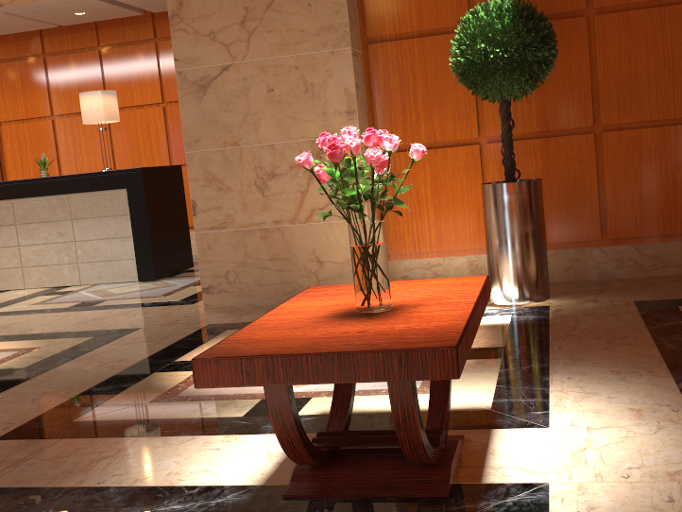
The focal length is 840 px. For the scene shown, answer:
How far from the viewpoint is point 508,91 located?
17.3ft

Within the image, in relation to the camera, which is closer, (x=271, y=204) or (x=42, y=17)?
(x=271, y=204)

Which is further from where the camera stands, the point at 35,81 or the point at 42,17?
the point at 35,81

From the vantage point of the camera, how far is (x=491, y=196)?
5326mm

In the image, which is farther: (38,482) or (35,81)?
(35,81)

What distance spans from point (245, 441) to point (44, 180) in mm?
6202

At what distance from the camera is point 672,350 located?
3855mm

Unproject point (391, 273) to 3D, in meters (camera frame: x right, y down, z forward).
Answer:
(0.38, 0.13, 6.32)

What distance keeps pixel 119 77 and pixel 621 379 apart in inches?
346

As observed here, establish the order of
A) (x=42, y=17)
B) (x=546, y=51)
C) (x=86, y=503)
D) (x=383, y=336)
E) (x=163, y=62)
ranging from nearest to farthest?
(x=383, y=336) → (x=86, y=503) → (x=546, y=51) → (x=42, y=17) → (x=163, y=62)

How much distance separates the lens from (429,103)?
6.04 meters

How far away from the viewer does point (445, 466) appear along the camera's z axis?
2.63m

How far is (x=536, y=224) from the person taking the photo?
5297 mm

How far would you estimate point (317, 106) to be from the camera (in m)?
5.92

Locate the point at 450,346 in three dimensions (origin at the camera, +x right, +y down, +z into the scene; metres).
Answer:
(0.28, 0.23, 2.11)

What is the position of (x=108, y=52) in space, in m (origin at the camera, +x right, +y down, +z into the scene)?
(-2.97, -2.60, 10.78)

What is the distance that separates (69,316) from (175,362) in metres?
2.39

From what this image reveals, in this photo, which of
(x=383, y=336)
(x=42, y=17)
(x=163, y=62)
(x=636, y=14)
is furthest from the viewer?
(x=163, y=62)

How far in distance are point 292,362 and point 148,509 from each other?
2.72ft

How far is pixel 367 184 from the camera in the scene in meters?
2.59

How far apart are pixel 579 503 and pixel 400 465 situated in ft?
1.91

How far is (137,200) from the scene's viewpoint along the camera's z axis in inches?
331

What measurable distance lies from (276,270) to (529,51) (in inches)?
93.5
